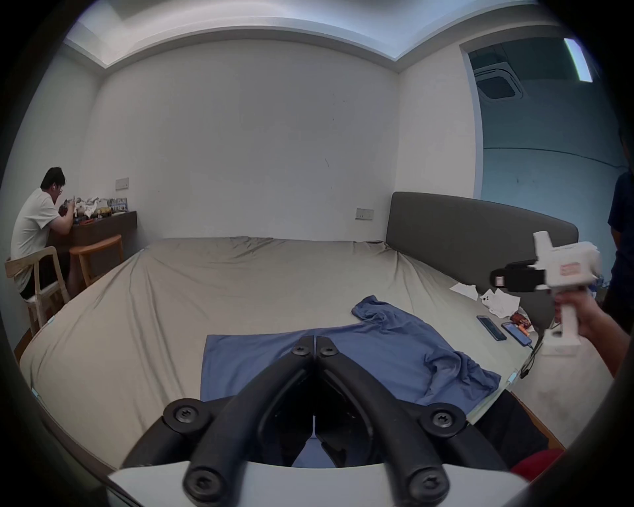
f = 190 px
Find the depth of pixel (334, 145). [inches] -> 53.3
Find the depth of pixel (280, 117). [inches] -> 46.3
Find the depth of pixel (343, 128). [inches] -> 52.1
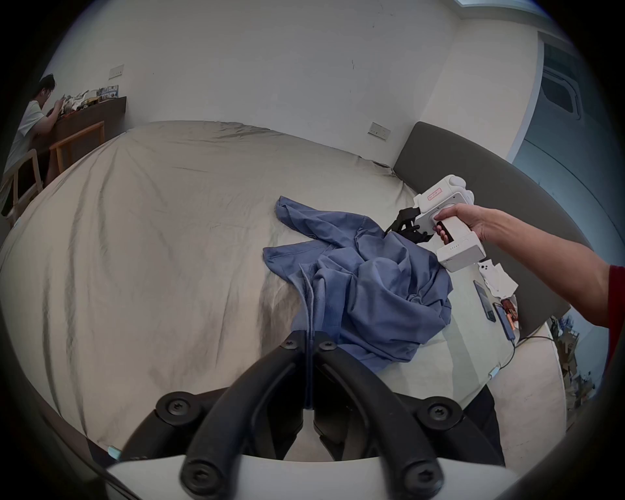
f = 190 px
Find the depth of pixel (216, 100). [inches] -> 33.1
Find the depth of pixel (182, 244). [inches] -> 9.8
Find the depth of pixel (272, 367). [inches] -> 2.7
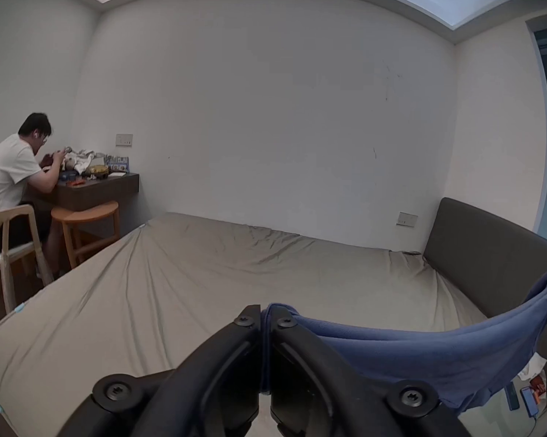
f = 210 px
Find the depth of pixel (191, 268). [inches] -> 32.4
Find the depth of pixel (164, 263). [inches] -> 31.5
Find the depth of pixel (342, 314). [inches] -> 27.8
